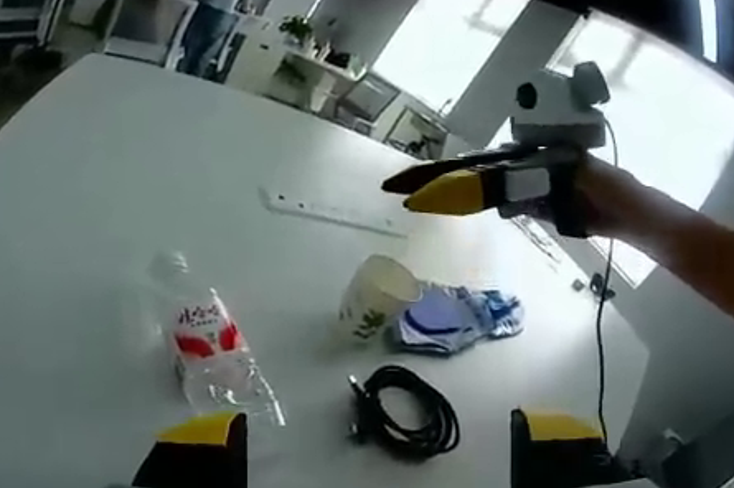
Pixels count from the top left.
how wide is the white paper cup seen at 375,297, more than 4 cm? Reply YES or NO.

YES

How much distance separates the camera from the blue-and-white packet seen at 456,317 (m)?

0.506 m

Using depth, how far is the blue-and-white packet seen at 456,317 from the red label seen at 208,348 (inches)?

14.9 in

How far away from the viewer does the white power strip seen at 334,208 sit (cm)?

58.9 cm

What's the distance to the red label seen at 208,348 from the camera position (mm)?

202 mm

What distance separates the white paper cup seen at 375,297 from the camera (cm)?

32.9 cm

